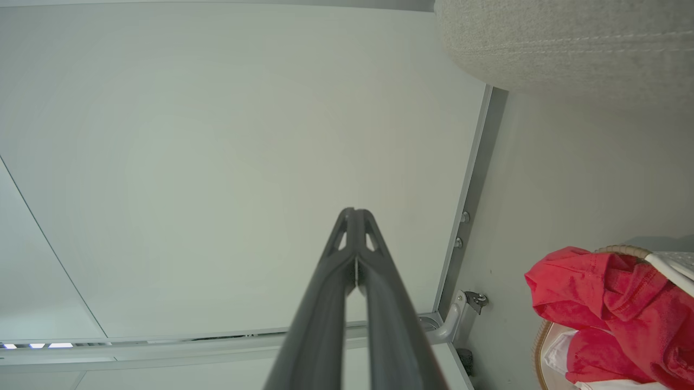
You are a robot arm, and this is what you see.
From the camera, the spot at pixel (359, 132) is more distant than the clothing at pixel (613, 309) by 38.7 centimeters.
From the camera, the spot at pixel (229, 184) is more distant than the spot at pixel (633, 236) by 27.7 centimeters.
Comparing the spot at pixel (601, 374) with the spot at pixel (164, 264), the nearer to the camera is the spot at pixel (601, 374).
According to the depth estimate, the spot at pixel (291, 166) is 67.5 centimeters from the camera.
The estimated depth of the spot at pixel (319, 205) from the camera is 73.4 centimeters.
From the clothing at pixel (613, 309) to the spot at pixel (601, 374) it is 11.6 centimeters.
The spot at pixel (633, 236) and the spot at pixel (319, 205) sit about 62.5 centimeters from each other.
